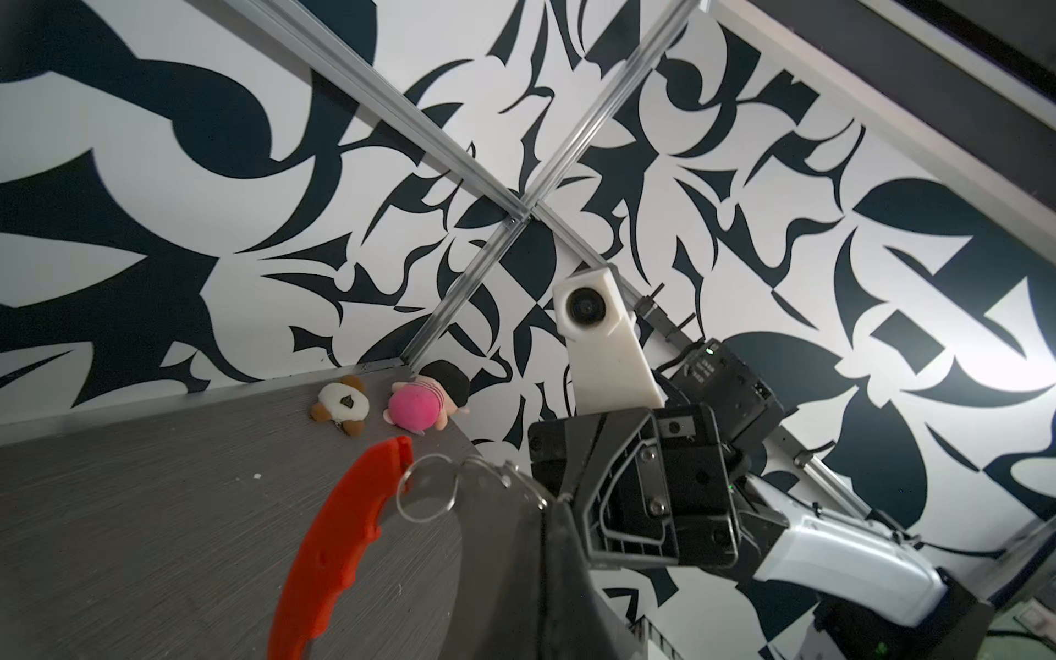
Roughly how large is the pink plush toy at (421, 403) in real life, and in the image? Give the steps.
Physical size ~ 17.2 cm
Endpoints: (388, 422), (467, 378)
Size in pixels = sqrt((467 - 388)**2 + (422 - 378)**2) = 90 px
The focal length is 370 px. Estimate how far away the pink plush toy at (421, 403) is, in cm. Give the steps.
Distance from the camera = focal length * physical size / size in pixels = 370 * 17.2 / 90 = 70.7 cm
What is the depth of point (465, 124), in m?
0.528
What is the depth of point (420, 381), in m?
0.732
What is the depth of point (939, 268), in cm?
63.5
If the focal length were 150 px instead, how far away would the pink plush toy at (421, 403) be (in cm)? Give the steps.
Distance from the camera = focal length * physical size / size in pixels = 150 * 17.2 / 90 = 28.7 cm
